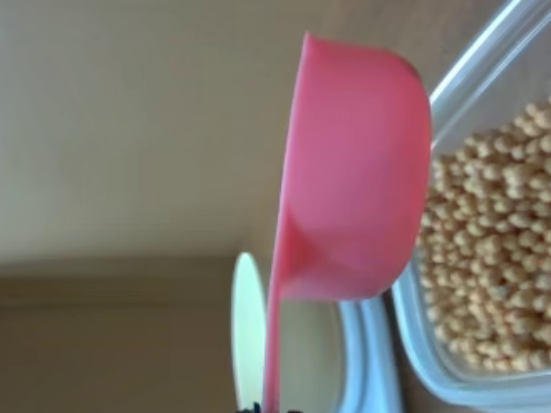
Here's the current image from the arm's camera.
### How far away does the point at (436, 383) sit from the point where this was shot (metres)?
approximately 0.209 m

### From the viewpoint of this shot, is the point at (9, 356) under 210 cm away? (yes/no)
yes

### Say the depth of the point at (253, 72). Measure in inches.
approximately 26.1 in

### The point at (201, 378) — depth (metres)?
approximately 1.182 m

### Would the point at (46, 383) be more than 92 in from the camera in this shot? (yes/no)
no

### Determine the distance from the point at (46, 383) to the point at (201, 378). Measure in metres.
approximately 0.327 m

